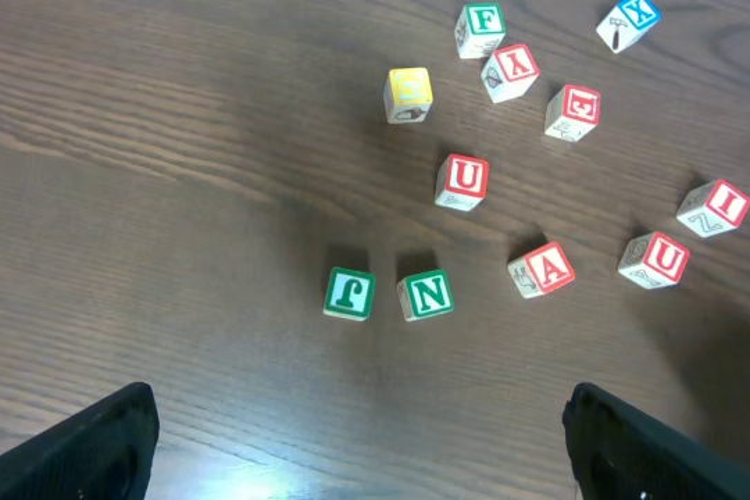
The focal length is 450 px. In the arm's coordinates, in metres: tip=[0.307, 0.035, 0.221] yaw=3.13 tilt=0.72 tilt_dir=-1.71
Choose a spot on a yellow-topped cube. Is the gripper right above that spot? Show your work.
Yellow-topped cube: pixel (407, 95)
Going straight down, the gripper lands at: (317, 381)
Error right in the image ≈ 0.060 m
Error up in the image ≈ 0.210 m
Image right, in the arm's axes = (cos(yaw), sin(yaw)) = (cos(3.13), sin(3.13)) = (-1.000, 0.012)
Image up, in the arm's axes = (-sin(yaw), cos(yaw)) = (-0.012, -1.000)
Move = error right × image right + error up × image up = 0.060 × (-1.000, 0.012) + 0.210 × (-0.012, -1.000) = (-0.063, -0.209) m
New position = tip + move = (0.307, 0.035) + (-0.063, -0.209) = (0.244, -0.174) m
Length of the move = √((-0.063)² + (-0.209)²) = 0.218 m
Lined up (within 0.02 m)? 0.218 ≥ 0.02, so no
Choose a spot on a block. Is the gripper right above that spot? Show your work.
Block: pixel (717, 206)
Going straight down, the gripper lands at: (317, 381)
Error right in the image ≈ 0.300 m
Error up in the image ≈ 0.132 m
Image right, in the arm's axes = (cos(yaw), sin(yaw)) = (cos(3.13), sin(3.13)) = (-1.000, 0.012)
Image up, in the arm's axes = (-sin(yaw), cos(yaw)) = (-0.012, -1.000)
Move = error right × image right + error up × image up = 0.300 × (-1.000, 0.012) + 0.132 × (-0.012, -1.000) = (-0.302, -0.128) m
New position = tip + move = (0.307, 0.035) + (-0.302, -0.128) = (0.005, -0.093) m
Length of the move = √((-0.302)² + (-0.128)²) = 0.328 m
Lined up (within 0.02 m)? 0.328 ≥ 0.02, so no
